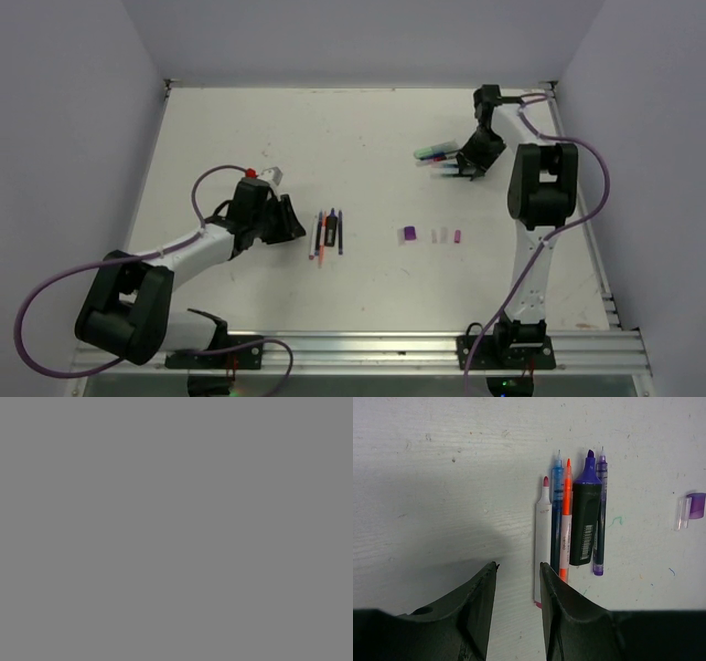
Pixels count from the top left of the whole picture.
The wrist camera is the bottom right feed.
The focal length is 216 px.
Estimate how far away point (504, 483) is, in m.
0.154
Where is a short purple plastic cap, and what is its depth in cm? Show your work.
Pixel: (696, 505)
Edges: (696, 493), (696, 518)
Size in pixels = 518 − 493 = 25 px
True size ≈ 3.3 cm
Distance from the camera = focal length × true size / size in pixels = 216 × 3.3 / 25 = 28.5 cm
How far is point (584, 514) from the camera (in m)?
0.178
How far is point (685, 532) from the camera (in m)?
0.294
